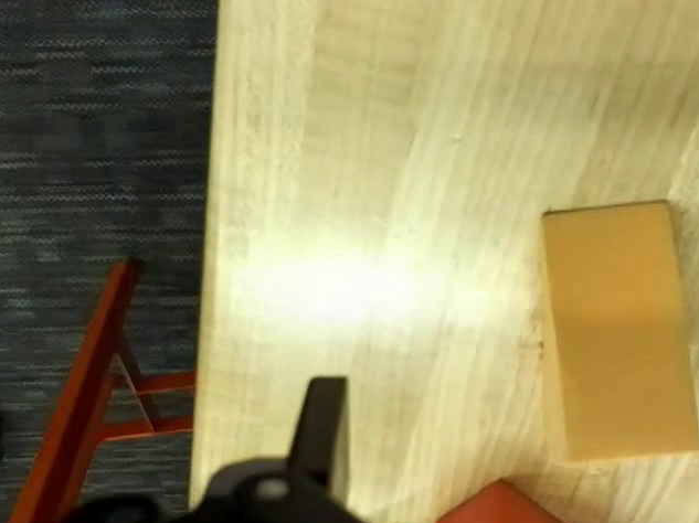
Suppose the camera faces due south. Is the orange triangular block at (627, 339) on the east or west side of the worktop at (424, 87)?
west
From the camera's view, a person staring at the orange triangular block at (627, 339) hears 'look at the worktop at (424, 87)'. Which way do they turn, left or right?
left
